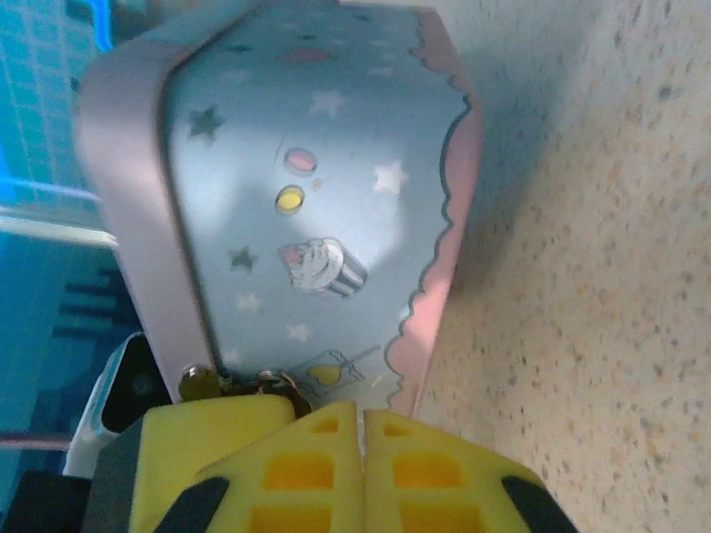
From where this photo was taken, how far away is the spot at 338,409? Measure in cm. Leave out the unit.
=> 8.8
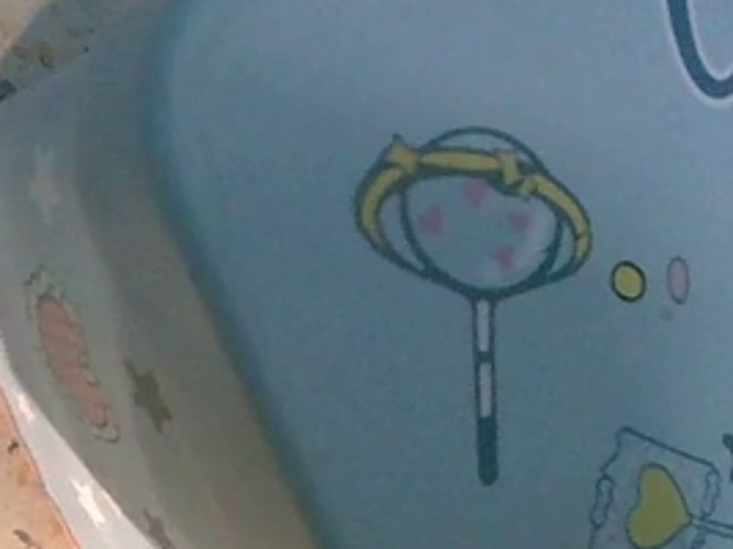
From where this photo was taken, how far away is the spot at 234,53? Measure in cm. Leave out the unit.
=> 6.8
